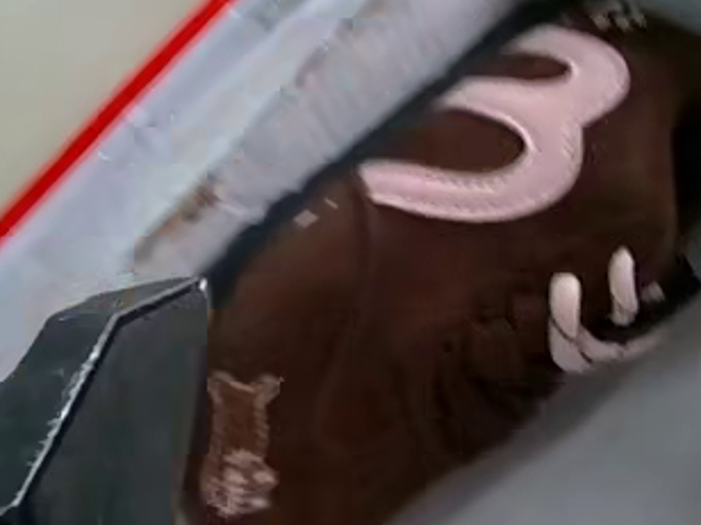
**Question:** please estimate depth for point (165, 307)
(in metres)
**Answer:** ~0.088 meters.

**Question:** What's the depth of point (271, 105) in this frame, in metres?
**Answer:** ~0.193 meters.

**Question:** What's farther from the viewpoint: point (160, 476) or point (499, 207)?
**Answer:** Point (499, 207).

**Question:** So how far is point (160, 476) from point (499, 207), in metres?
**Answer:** ~0.120 meters.

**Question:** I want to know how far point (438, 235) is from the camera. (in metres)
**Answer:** ~0.190 meters.

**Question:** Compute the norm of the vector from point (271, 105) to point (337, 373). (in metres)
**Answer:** ~0.059 meters.

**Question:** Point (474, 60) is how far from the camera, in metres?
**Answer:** ~0.213 meters.

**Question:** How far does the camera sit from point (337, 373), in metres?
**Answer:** ~0.188 meters.

